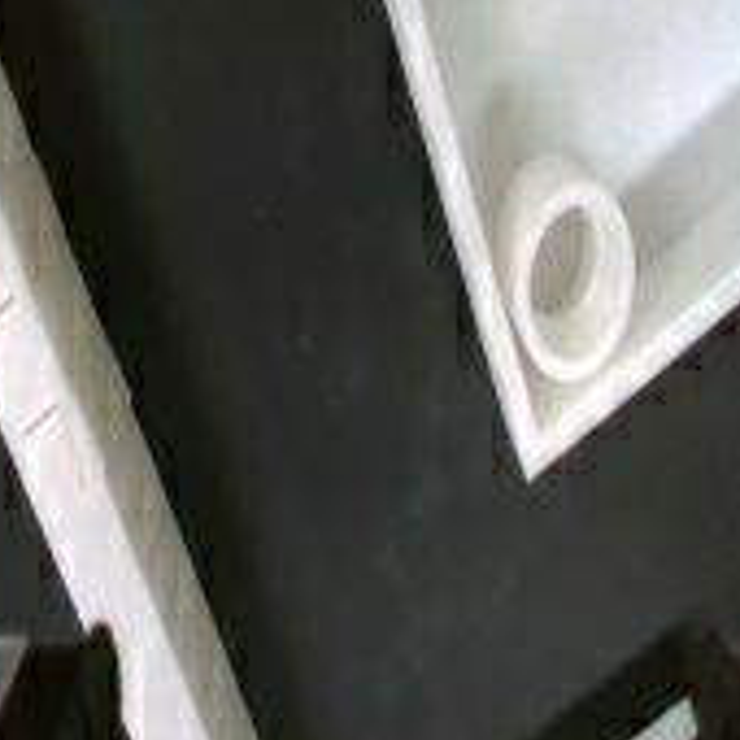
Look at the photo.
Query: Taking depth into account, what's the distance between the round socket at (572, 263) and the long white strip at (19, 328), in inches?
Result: Estimated: 6.3 inches.
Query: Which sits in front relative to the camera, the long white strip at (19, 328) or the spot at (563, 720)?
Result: Should be the long white strip at (19, 328).
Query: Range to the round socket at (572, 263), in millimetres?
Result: Approximately 212 millimetres.
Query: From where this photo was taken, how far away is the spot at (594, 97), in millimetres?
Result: Around 206 millimetres.
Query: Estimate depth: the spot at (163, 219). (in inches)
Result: The spot at (163, 219) sits about 8.1 inches away.
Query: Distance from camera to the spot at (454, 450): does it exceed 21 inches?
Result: no
